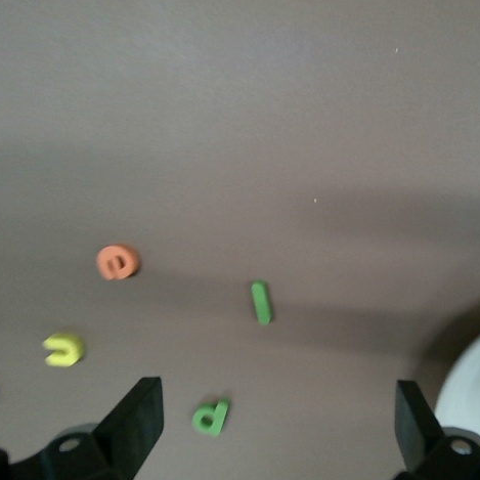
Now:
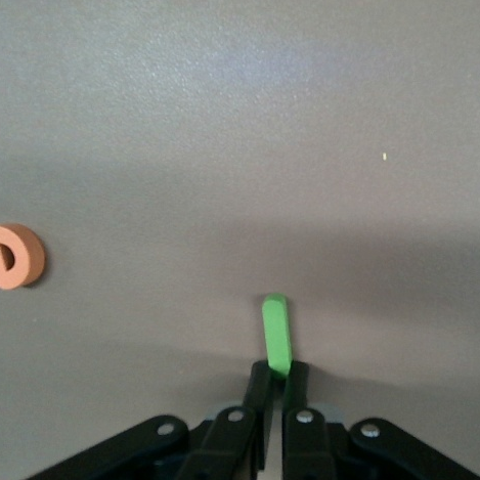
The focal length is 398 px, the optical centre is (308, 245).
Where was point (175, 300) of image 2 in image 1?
[209, 279]
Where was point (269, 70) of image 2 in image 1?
[249, 157]
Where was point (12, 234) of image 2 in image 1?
[121, 250]
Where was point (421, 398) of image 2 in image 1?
[345, 324]
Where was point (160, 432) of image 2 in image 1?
on the gripper
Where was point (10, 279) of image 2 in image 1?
[121, 274]
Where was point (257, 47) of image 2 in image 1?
[242, 145]
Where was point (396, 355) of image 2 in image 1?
[330, 302]
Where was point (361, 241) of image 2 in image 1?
[305, 243]
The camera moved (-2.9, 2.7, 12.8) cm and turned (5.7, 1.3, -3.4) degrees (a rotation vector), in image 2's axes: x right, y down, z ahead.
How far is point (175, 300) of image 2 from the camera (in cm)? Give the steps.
Same point in image 1: (209, 279)
Lens distortion: small
With the camera's turn undone = (209, 279) rotated by (-5.7, -1.3, 3.4) degrees = (195, 313)
Shift in x = 195 − 175 = 20 px
Pixels from centre = 195 − 308 = -113 px
Depth = (focal length × move right − pixels from centre × move ahead) / shift = (398 × (-2.9) − (-113) × 12.8) / 20 = (-1154.2 − (-1446.4)) / 20 = 292.2 / 20 = 14.6 cm
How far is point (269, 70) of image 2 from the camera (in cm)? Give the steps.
Same point in image 1: (249, 157)
Lens distortion: small
With the camera's turn undone = (249, 157) rotated by (-5.7, -1.3, 3.4) degrees = (245, 194)
Shift in y = 194 − 70 = 124 px
Pixels from centre = 194 − 245 = -51 px
Depth = (focal length × move down − pixels from centre × move ahead) / shift = (398 × 2.7 − (-51) × 12.8) / 124 = (1074.6 − (-652.8)) / 124 = 1727.4 / 124 = 13.9 cm
